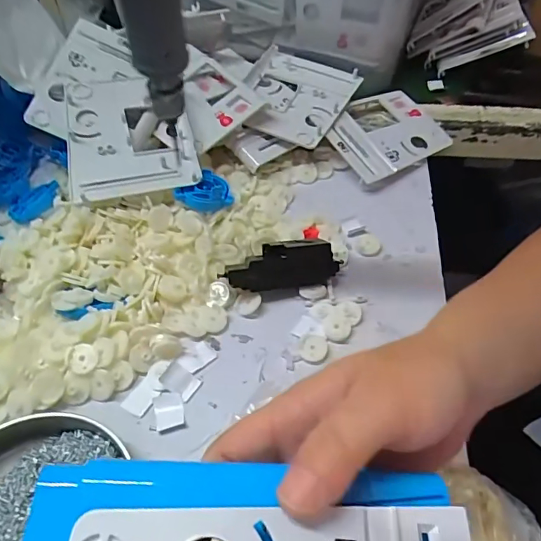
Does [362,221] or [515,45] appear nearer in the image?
[362,221]

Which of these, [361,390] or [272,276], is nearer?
[361,390]

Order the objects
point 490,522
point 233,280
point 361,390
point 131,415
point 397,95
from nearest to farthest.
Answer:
point 361,390 → point 490,522 → point 131,415 → point 233,280 → point 397,95

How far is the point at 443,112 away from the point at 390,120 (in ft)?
0.23

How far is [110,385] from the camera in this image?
1.147 ft

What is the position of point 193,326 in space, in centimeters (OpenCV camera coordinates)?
(-6.4, 4.7, 38.5)

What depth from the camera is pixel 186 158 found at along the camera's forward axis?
45.3cm

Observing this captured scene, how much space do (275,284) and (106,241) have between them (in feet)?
0.52

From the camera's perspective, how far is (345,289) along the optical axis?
16.22 inches

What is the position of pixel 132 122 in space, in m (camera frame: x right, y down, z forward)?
(-0.138, -0.148, 0.463)

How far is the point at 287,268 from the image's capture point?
0.39m

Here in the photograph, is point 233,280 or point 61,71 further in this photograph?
point 61,71

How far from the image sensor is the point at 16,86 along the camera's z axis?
0.45 meters

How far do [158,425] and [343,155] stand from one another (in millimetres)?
333

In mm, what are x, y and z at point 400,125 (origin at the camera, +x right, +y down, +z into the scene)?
(152, -169, 541)

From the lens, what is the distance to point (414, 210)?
1.576 feet

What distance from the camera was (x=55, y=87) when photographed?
1.539ft

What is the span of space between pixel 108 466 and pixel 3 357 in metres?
0.23

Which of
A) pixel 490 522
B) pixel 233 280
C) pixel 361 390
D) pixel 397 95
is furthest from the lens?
pixel 397 95

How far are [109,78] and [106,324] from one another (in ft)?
0.86

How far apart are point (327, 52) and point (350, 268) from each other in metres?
0.33

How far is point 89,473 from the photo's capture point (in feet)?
0.59

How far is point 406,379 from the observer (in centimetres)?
18.5
